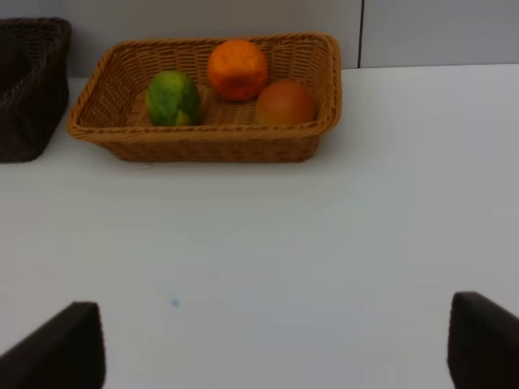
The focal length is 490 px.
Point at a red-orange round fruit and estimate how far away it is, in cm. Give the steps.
Pixel: (285, 103)
Endpoints: (257, 102), (314, 102)
Size in the image = 314 - 257 = 57 px
Real size ~ 6.4 cm
Depth = focal length * real size / size in the image = 490 * 6.4 / 57 = 55.0 cm
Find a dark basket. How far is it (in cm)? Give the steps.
Pixel: (33, 107)
Endpoints: (35, 19), (35, 158)
Size in the image = 158 - 19 = 139 px
Real size ~ 16.7 cm
Depth = focal length * real size / size in the image = 490 * 16.7 / 139 = 58.9 cm
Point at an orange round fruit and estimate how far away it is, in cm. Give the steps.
Pixel: (237, 66)
Endpoints: (237, 40), (237, 100)
Size in the image = 100 - 40 = 60 px
Real size ~ 7.1 cm
Depth = focal length * real size / size in the image = 490 * 7.1 / 60 = 58.0 cm
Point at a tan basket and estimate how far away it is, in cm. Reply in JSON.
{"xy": [109, 117], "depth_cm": 57.8}
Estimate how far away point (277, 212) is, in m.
0.495
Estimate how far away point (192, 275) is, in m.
0.451
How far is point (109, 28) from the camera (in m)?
0.619
